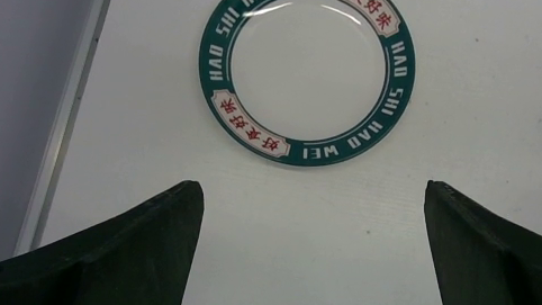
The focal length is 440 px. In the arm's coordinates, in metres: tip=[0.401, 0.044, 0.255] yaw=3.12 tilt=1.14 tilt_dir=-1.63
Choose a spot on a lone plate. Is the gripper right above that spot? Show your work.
Lone plate: at (306, 63)
Going straight down, the gripper lands at: (304, 230)
Gap right in the picture ~ 0.001 m
Gap up in the picture ~ 0.153 m
Picture right, in the arm's axes = (cos(yaw), sin(yaw)) = (cos(3.12), sin(3.12)) = (-1.000, 0.022)
Picture up, in the arm's axes = (-sin(yaw), cos(yaw)) = (-0.022, -1.000)
Move = gap right * picture right + gap up * picture up = 0.001 * (-1.000, 0.022) + 0.153 * (-0.022, -1.000) = (-0.004, -0.153) m
New position = tip + move = (0.401, 0.044) + (-0.004, -0.153) = (0.397, -0.109) m
Length of the move = sqrt((-0.004)**2 + (-0.153)**2) = 0.153 m
Lined up (within 0.02 m)? 0.153 >= 0.02, so no
